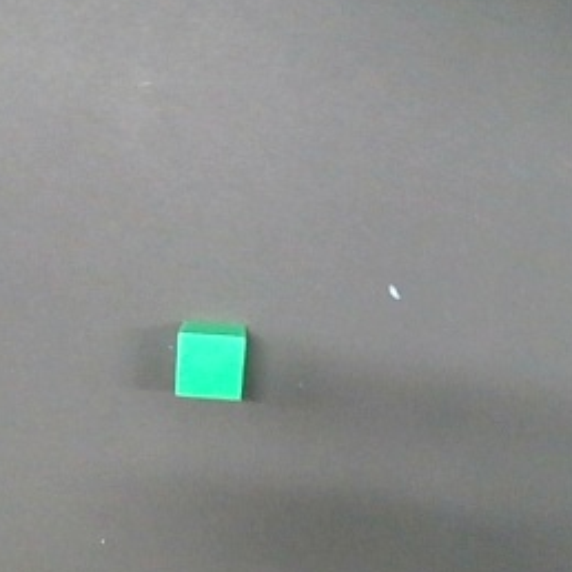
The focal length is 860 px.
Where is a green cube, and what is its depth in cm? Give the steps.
Position in the image: (209, 373)
Edge pixels: (176, 358), (244, 363)
Apparent size = √((244 − 176)² + (363 − 358)²) = 68 px
True size ≈ 3.7 cm
Distance from the camera = focal length × true size ÷ apparent size = 860 × 3.7 ÷ 68 = 46.8 cm
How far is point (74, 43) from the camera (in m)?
0.463
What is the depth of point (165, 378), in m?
0.493
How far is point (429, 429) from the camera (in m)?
0.492
